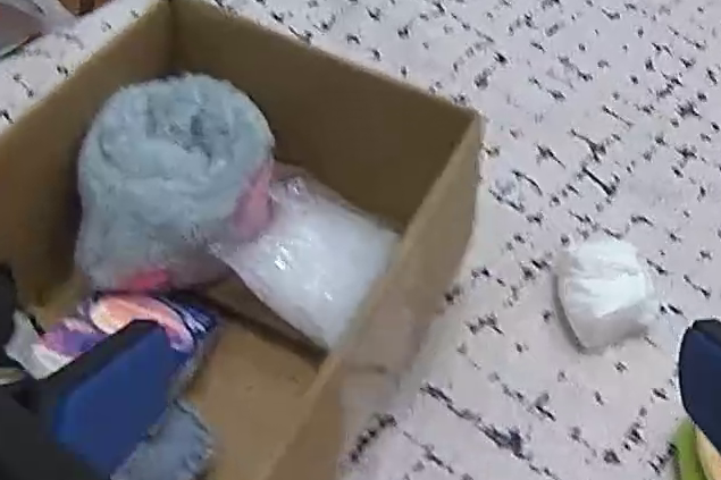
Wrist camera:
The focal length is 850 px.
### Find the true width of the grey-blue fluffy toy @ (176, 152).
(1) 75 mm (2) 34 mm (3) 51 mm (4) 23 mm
1

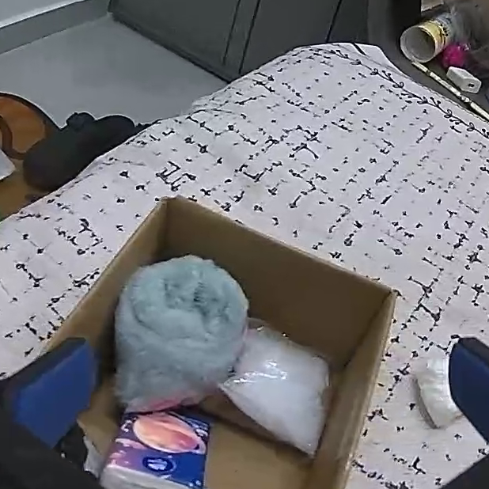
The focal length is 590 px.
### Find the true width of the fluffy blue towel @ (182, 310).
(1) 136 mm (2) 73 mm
2

